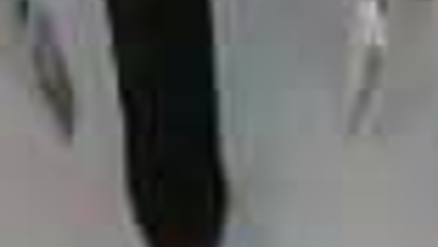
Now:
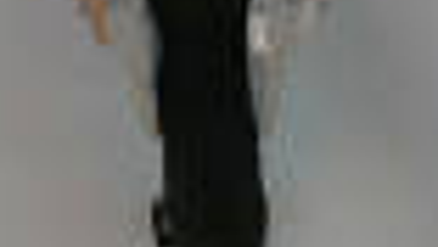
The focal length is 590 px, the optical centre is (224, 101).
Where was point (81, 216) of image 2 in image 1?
[46, 177]
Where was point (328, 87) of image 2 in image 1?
[288, 66]
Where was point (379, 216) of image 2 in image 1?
[337, 195]
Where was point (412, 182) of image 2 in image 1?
[372, 164]
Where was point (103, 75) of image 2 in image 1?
[65, 45]
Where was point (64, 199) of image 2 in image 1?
[30, 161]
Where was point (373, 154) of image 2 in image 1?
[333, 134]
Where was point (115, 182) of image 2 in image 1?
[77, 148]
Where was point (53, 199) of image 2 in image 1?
[19, 160]
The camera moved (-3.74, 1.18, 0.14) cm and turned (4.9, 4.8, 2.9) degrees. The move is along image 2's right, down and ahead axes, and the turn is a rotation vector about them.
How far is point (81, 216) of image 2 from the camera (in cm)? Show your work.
Same point in image 1: (46, 177)
Lens distortion: small
Corrected for the turn = (46, 177) rotated by (-4.9, -4.8, -2.9) degrees = (-7, 243)
Disparity in x = -7 - 81 = -88 px
Pixels from centre = -7 - 224 = -231 px
Depth = (focal length * move right - pixels from centre * move ahead) / disparity = (590 * (-3.74) - (-231) * 0.14) / (-88) = (-2206.6 - (-32.34)) / (-88) = -2174.26 / (-88) = 24.7 cm
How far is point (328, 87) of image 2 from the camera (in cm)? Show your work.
Same point in image 1: (288, 66)
Lens distortion: small
Corrected for the turn = (288, 66) rotated by (-4.9, -4.8, -2.9) degrees = (238, 115)
Disparity in x = 238 - 328 = -90 px
Pixels from centre = 238 - 224 = 14 px
Depth = (focal length * move right - pixels from centre * move ahead) / disparity = (590 * (-3.74) - 14 * 0.14) / (-90) = (-2206.6 - 1.96) / (-90) = -2208.56 / (-90) = 24.5 cm
